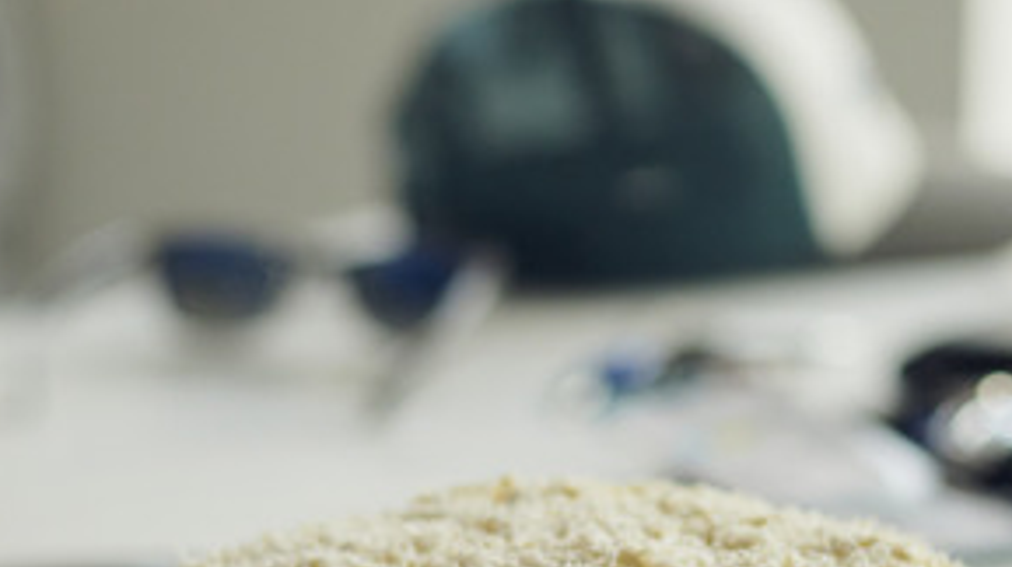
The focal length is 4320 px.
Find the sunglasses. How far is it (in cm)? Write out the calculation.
Location: (278, 267)
Edges: (54, 260), (491, 306)
Apparent size = √((491 - 54)² + (306 - 260)²) = 439 px
Physical size ≈ 18.1 cm
Depth = focal length × physical size / apparent size = 4320 × 18.1 / 439 = 178.1 cm
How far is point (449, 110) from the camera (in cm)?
192.2
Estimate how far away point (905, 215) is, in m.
2.012
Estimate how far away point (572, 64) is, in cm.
192.0
